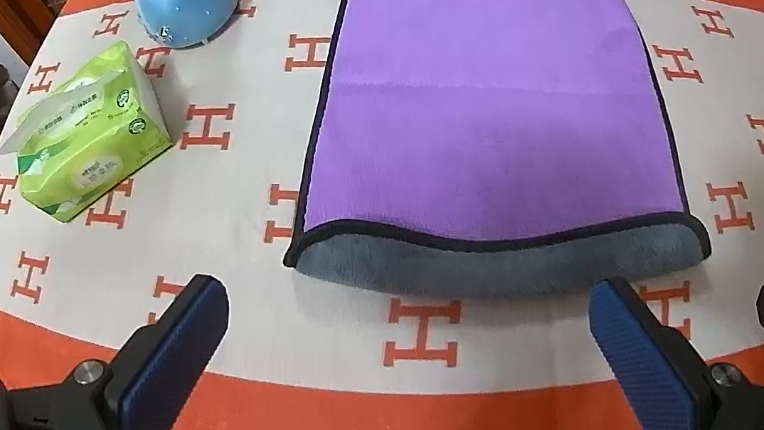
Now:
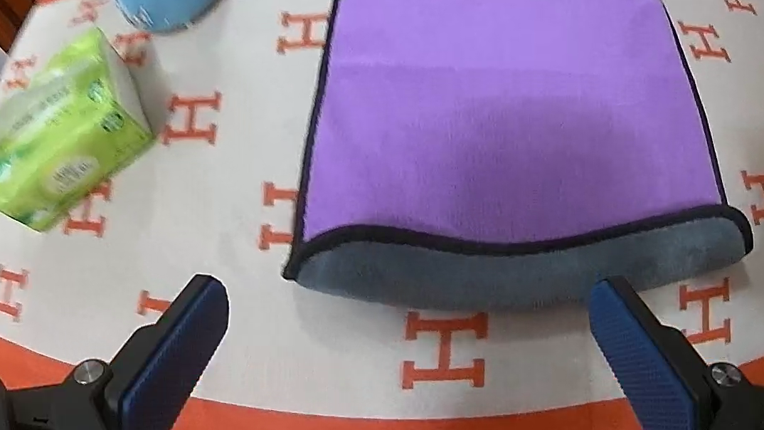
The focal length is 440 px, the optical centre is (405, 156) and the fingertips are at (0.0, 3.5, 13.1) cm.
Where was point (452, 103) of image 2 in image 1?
[438, 116]
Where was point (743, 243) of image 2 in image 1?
[700, 248]
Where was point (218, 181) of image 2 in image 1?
[228, 181]
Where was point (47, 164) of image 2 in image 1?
[75, 161]
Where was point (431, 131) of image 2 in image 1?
[418, 140]
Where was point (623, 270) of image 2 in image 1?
[582, 268]
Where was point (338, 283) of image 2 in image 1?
[331, 271]
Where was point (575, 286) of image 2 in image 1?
[541, 281]
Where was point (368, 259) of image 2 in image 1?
[358, 251]
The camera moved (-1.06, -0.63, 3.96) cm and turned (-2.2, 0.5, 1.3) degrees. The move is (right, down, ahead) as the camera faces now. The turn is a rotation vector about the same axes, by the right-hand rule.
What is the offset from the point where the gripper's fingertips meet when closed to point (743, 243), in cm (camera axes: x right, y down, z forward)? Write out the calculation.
Match in image 1: (700, 248)
Lens distortion: too large to triangulate
Estimated depth ≈ 21.6 cm
Right of the camera ≈ 21.7 cm
Down from the camera ≈ 5.6 cm
Offset = (right, down, depth) − fingertips = (21.7, 5.6, 21.6) − (0.0, 3.5, 13.1) = (21.7, 2.1, 8.5) cm
Would the fingertips close on that exact spot? no
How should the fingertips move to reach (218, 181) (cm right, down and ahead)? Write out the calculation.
Match in image 1: (228, 181)
Lens distortion: too large to triangulate
Estimated depth ≈ 27.4 cm
Right of the camera ≈ -12.5 cm
Down from the camera ≈ 1.7 cm
Offset = (right, down, depth) − fingertips = (-12.5, 1.7, 27.4) − (0.0, 3.5, 13.1) = (-12.5, -1.8, 14.3) cm
Would the fingertips close on that exact spot? no
